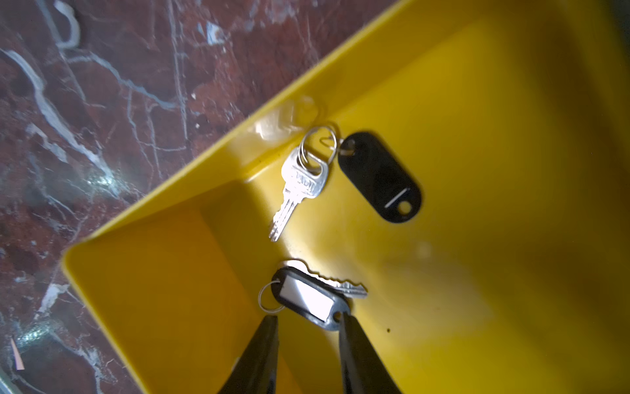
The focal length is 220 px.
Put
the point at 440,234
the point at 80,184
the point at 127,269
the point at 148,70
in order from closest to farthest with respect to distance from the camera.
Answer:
1. the point at 127,269
2. the point at 440,234
3. the point at 148,70
4. the point at 80,184

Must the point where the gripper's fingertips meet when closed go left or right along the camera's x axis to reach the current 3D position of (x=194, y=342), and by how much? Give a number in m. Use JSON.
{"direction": "left", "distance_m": 0.052}

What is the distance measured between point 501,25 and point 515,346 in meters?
0.143

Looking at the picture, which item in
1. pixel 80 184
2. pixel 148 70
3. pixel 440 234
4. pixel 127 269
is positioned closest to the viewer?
pixel 127 269

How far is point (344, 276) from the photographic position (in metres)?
0.126

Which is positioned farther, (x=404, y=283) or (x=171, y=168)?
(x=171, y=168)

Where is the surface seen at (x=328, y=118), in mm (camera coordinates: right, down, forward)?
(11, -37, 110)

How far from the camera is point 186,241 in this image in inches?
4.71

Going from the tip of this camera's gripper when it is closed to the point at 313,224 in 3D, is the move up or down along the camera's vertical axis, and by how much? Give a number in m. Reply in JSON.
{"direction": "up", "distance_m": 0.037}

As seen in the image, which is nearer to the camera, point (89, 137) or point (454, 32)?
point (454, 32)

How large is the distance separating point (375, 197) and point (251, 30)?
104 millimetres

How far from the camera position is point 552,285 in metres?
0.105

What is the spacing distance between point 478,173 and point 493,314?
6.8 cm

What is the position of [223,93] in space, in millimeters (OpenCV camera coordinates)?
(-47, -55, 125)

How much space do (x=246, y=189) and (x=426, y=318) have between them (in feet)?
0.394

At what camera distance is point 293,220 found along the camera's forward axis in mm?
127

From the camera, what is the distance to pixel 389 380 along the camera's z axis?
0.061 m

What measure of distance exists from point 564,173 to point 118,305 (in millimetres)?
189

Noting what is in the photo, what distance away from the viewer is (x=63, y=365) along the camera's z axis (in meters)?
0.192

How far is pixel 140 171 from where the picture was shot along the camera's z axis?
5.67 inches

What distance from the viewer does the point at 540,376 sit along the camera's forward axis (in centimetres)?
11.3

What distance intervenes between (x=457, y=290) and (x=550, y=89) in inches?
3.66

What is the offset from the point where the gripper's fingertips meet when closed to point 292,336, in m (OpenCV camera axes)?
(-0.010, 0.031, 0.045)

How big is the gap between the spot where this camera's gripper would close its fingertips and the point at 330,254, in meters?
0.039

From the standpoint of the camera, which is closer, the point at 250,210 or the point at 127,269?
the point at 127,269

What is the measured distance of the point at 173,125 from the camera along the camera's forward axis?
13.4 cm

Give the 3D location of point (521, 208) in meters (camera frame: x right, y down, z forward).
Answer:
(0.100, 0.004, 0.103)
